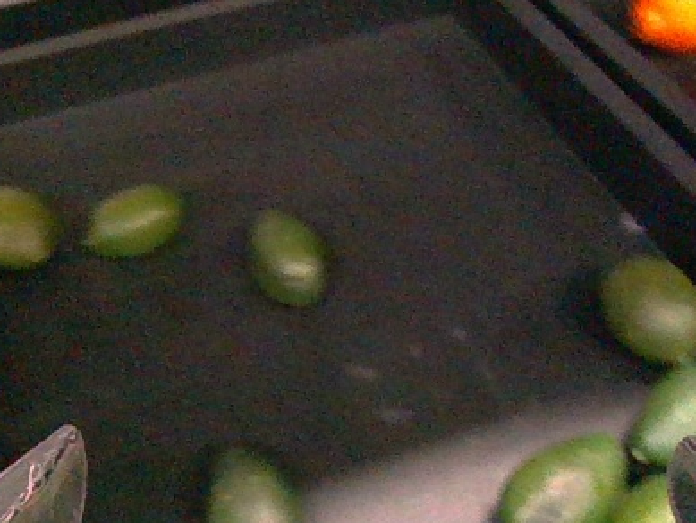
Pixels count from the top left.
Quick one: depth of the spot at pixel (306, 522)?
Around 17.9 in.
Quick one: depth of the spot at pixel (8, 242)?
Around 23.5 in.
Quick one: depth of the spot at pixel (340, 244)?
Around 24.7 in.
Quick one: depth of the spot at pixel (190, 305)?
Around 23.2 in.
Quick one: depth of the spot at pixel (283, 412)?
Around 20.5 in.
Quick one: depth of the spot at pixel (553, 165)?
Around 27.4 in.
